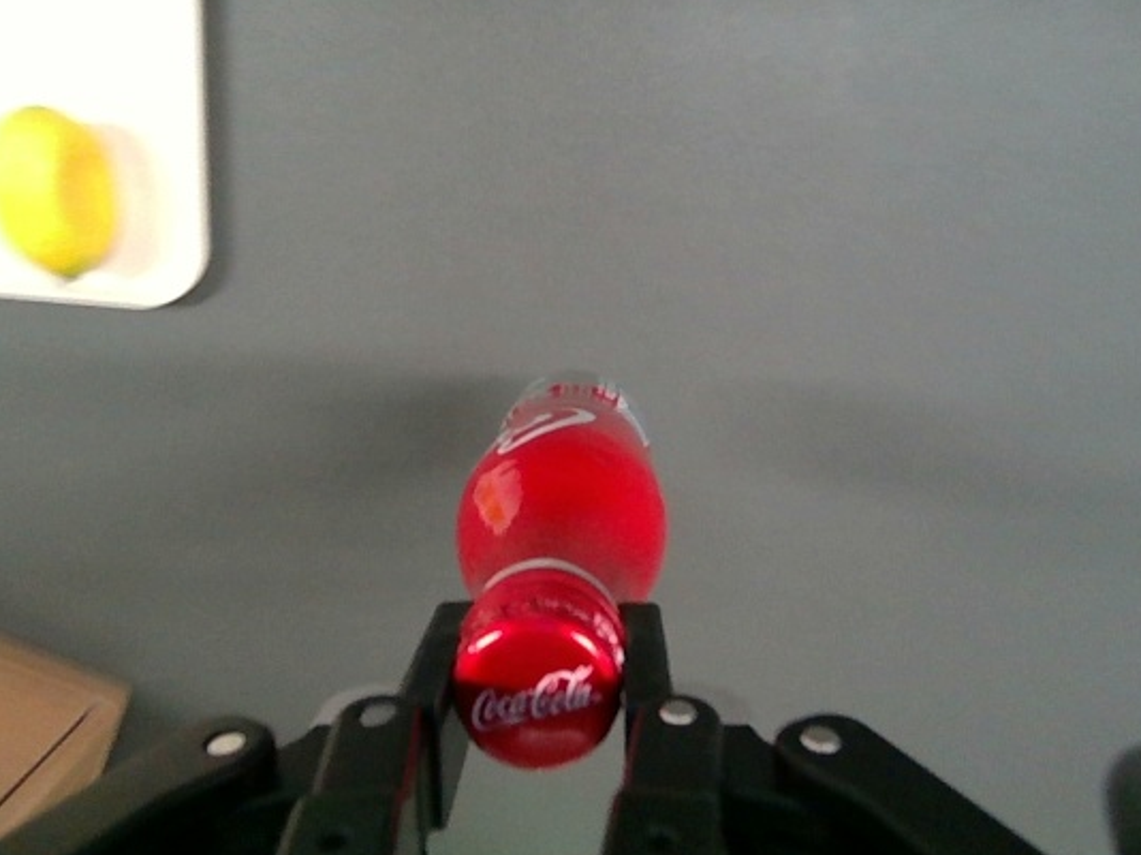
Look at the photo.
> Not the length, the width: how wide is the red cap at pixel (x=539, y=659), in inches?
1.0 inches.
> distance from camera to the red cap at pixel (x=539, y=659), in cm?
12.3 centimetres.
